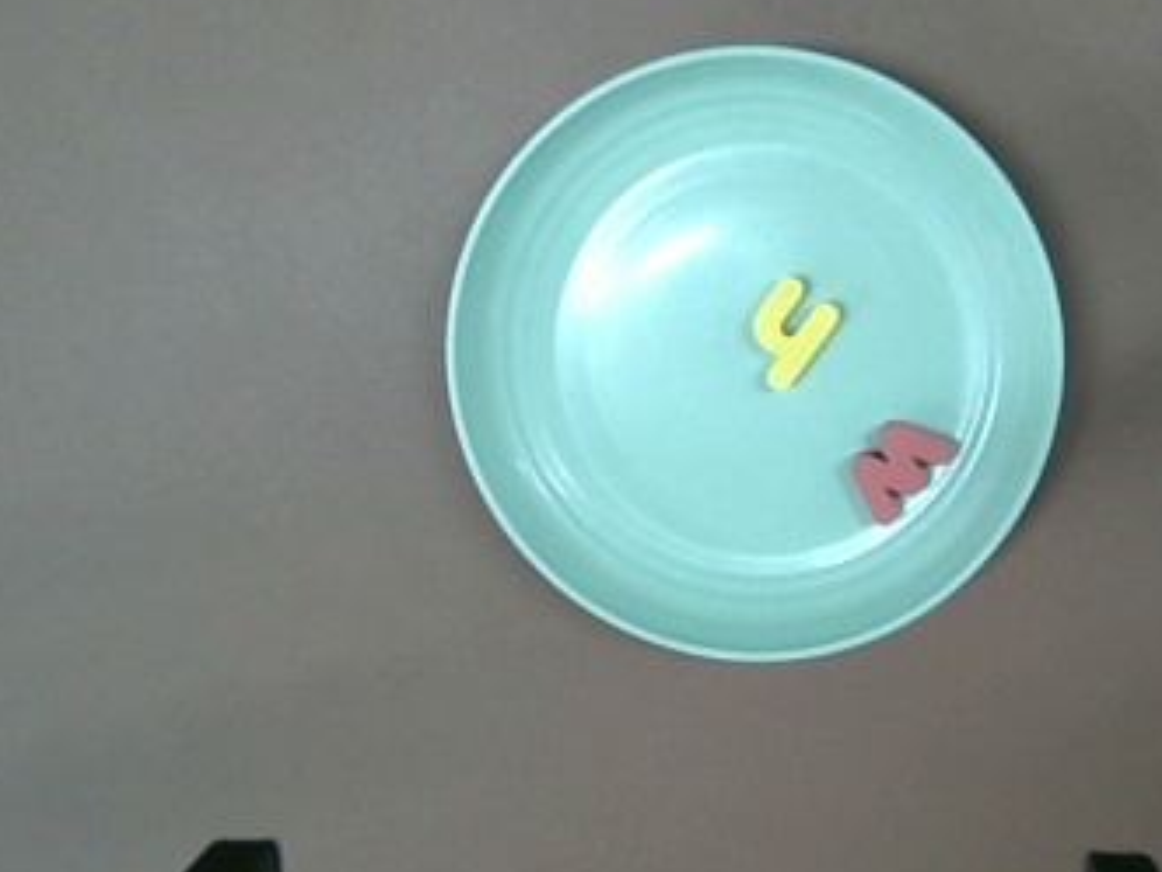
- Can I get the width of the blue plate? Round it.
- The blue plate has a width of 8 inches.
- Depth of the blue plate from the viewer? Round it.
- The blue plate appears at a camera distance of 18 inches.
